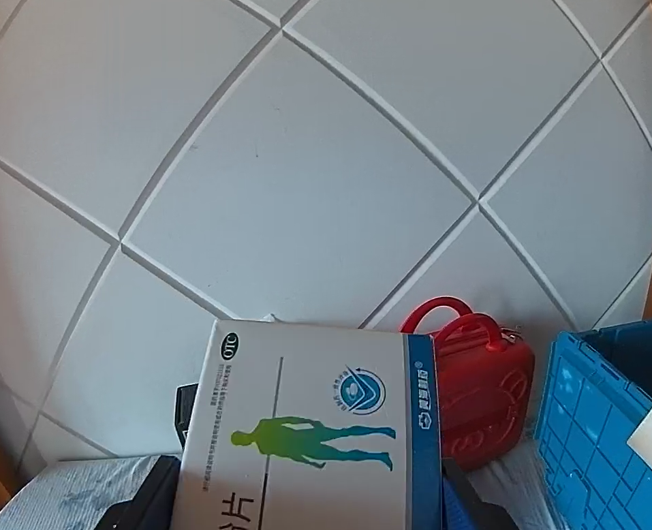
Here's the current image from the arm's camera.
Input: Looking at this photo, would you say the spot at 381,157 is nearer to the camera than the spot at 401,400? Return JSON.
Output: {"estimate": false}
Input: Could you estimate how far the spot at 580,100 is from the camera (inches)? Round it. Return JSON.
Output: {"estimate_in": 25}
Input: From this vantage point, how far off is the spot at 266,261 (inches)? Round it. Return JSON.
Output: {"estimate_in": 26}
Input: Do you think the spot at 94,443 or the spot at 334,484 is closer to the camera? Return JSON.
Output: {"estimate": "spot at 334,484"}
Input: is the spot at 266,479 closer than 2.2 inches to the camera
Return JSON.
Output: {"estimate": false}
